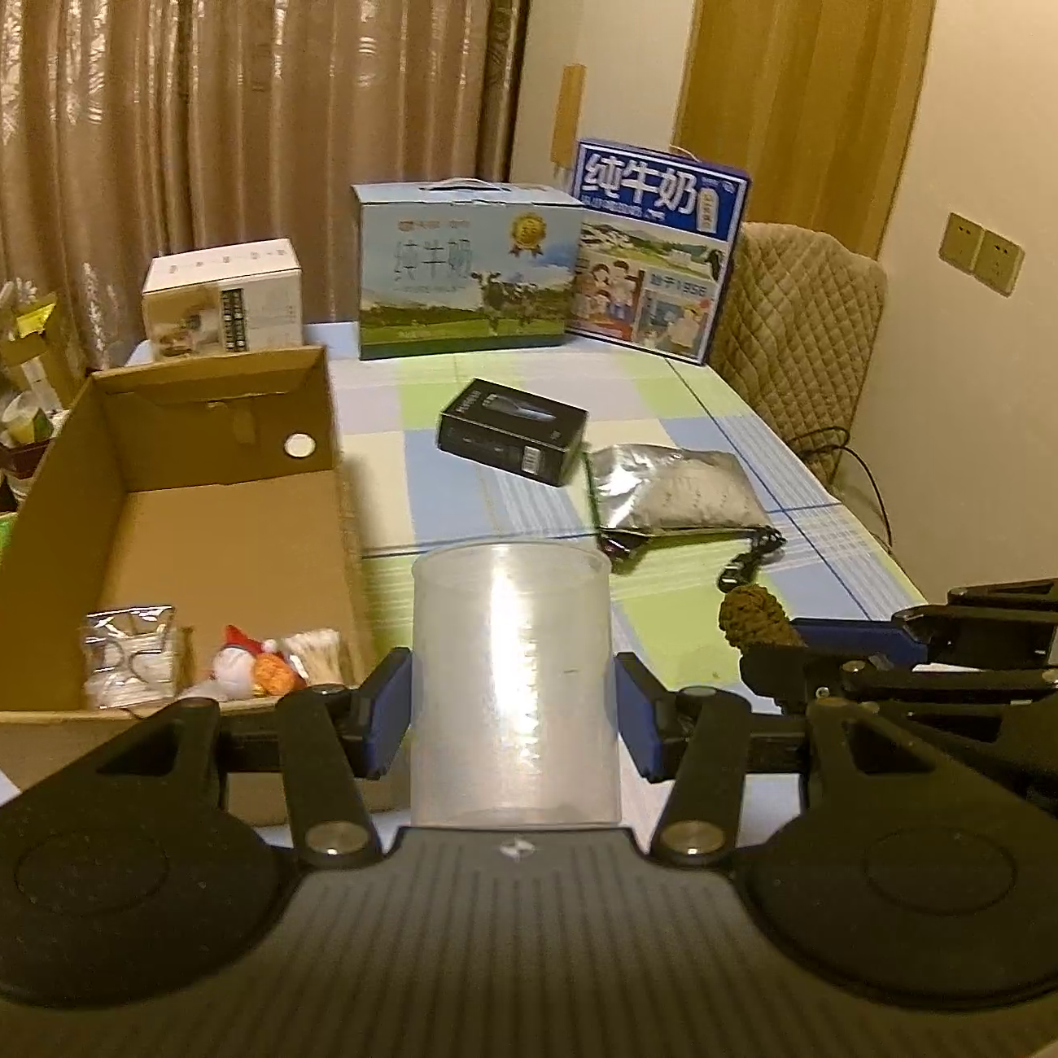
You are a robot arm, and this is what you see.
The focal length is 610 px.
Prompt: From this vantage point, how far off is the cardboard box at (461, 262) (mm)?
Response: 684 millimeters.

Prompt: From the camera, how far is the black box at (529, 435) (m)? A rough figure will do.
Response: 0.56 meters.

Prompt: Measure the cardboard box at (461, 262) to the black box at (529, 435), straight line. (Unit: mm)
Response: 272 millimeters.

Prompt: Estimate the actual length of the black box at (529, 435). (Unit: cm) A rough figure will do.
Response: 13 centimeters.

